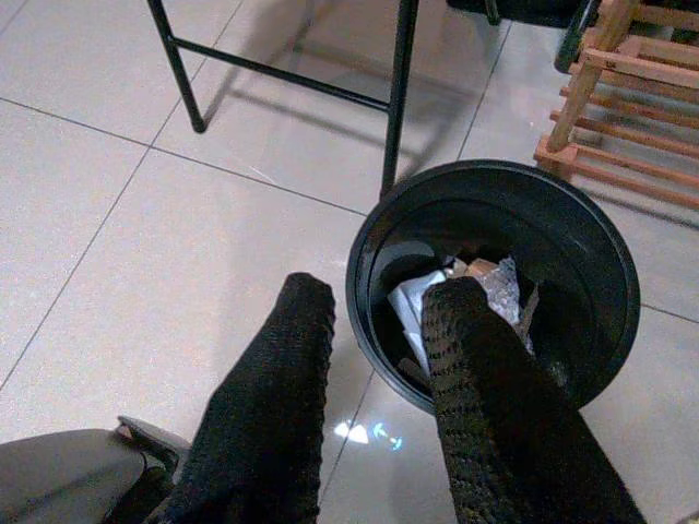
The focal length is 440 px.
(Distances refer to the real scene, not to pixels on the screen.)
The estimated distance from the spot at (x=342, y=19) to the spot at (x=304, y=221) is 0.420 m.
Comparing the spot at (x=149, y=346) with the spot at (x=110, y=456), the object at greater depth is the spot at (x=149, y=346).
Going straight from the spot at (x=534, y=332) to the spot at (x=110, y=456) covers 0.478 m.
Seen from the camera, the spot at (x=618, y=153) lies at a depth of 0.664 m.
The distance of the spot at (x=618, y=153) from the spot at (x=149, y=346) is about 0.774 m.
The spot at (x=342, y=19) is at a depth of 0.835 m.
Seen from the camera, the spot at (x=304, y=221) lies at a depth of 0.706 m.
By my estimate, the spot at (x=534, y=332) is 0.558 m from the camera.
